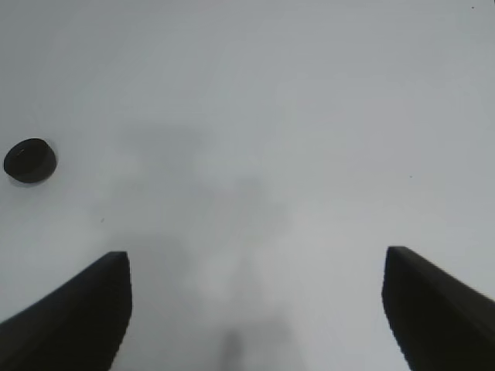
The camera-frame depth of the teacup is 39 centimeters.
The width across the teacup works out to 5 centimeters.
